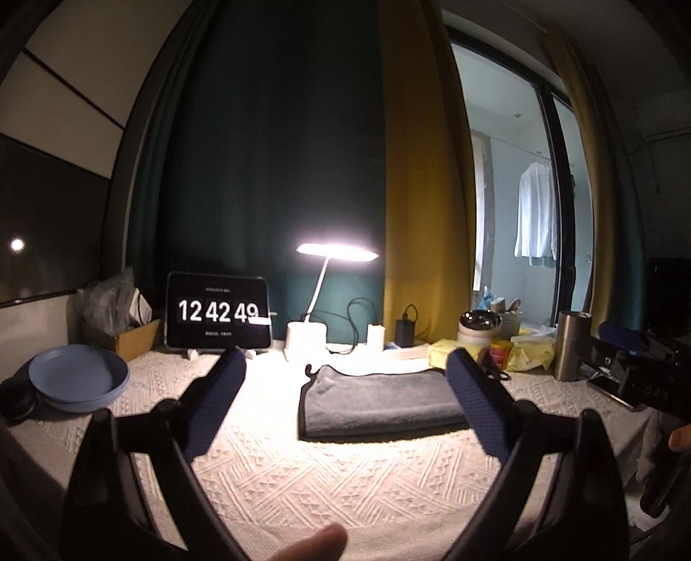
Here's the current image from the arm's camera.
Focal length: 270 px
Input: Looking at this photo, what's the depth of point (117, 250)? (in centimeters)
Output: Estimated at 45.8 centimeters.
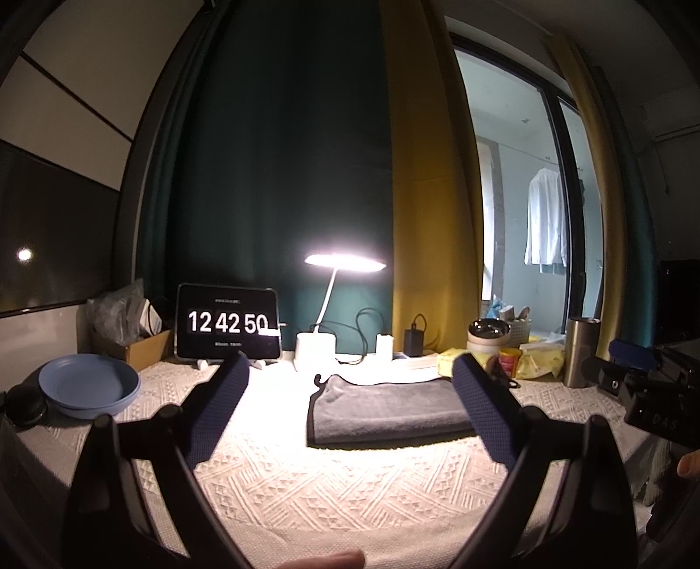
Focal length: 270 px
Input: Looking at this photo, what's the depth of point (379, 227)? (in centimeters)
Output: Estimated at 67.2 centimeters.
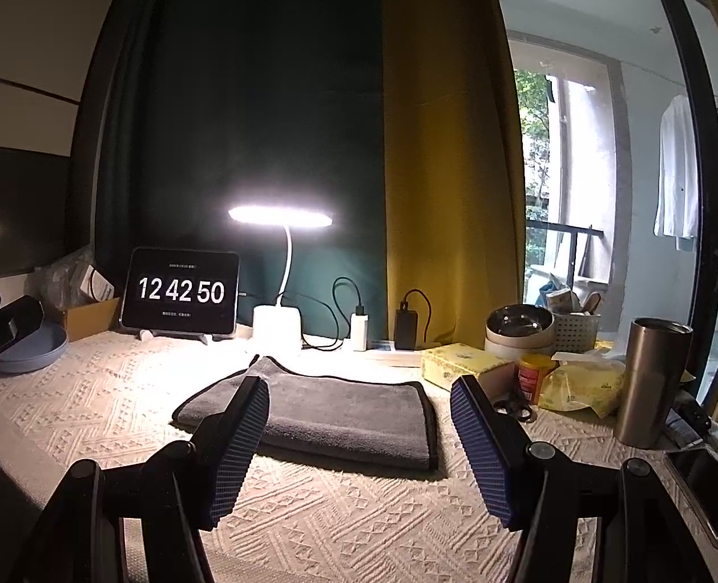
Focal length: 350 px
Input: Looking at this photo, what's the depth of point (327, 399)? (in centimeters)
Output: Estimated at 45.1 centimeters.
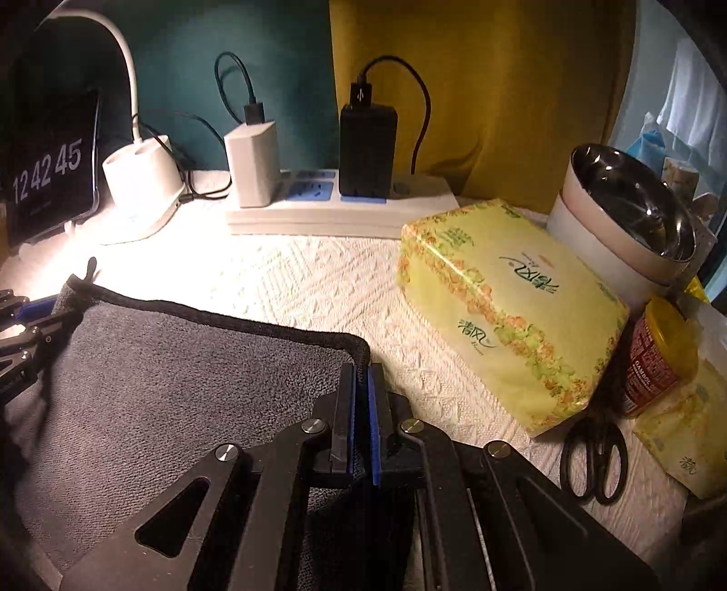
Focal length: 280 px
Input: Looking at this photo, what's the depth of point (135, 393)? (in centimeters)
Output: Estimated at 10.5 centimeters.
